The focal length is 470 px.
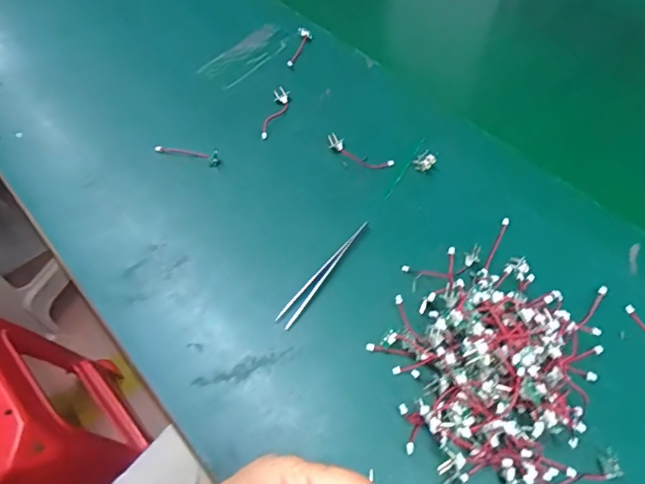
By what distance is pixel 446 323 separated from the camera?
30.1 cm

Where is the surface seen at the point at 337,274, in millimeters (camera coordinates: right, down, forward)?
(11, 24, 353)

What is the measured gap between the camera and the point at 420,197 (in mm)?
396

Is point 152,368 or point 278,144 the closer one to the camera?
point 152,368

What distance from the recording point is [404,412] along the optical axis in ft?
0.94

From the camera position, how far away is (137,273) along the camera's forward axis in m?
0.37

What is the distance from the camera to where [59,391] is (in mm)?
1097

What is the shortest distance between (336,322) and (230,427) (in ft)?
0.32

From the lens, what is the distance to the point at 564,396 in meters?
0.28

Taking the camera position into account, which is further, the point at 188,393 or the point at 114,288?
the point at 114,288

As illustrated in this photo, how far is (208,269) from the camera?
14.66 inches

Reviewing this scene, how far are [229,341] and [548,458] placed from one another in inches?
8.45

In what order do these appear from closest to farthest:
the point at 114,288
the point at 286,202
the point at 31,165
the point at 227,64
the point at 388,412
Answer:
1. the point at 388,412
2. the point at 114,288
3. the point at 286,202
4. the point at 31,165
5. the point at 227,64

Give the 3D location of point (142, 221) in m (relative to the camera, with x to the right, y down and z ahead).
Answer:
(-0.150, -0.017, 0.398)

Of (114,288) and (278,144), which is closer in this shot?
(114,288)

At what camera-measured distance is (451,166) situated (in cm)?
41.2

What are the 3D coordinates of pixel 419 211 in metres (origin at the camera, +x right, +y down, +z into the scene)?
(0.080, -0.025, 0.388)

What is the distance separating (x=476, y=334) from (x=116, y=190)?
0.32m

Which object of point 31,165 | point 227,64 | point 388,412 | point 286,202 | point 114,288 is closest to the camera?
point 388,412

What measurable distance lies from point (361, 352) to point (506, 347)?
0.09 m

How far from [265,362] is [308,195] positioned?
0.15 metres

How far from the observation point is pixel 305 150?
433 millimetres

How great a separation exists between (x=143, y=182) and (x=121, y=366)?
0.83 m
